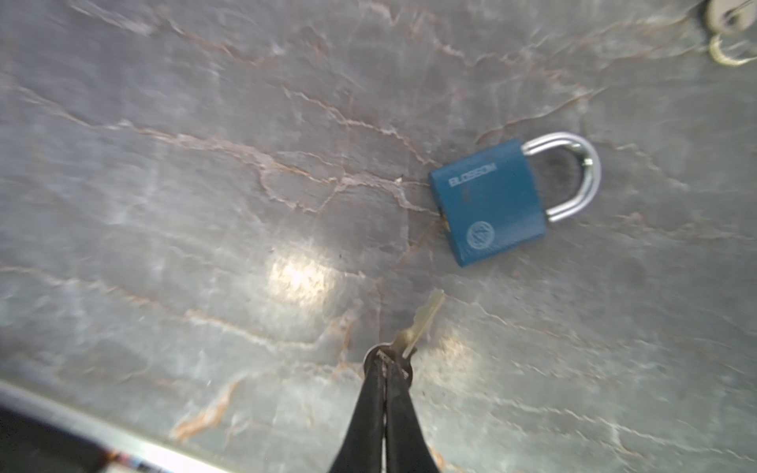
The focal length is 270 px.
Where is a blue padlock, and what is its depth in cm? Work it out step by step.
Pixel: (491, 205)
Edges: (443, 220), (600, 160)
Span in the image = sqrt((600 - 443)**2 + (220 - 160)**2) = 168 px
Real span ~ 6.6 cm
Distance from the camera = focal length * real span / span in the image = 270 * 6.6 / 168 = 10.6 cm
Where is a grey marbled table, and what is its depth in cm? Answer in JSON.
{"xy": [205, 164], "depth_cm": 11.1}
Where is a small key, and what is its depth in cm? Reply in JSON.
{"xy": [424, 321], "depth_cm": 11.7}
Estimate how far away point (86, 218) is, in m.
0.114
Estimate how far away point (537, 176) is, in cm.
11.1
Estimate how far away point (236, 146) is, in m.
0.110
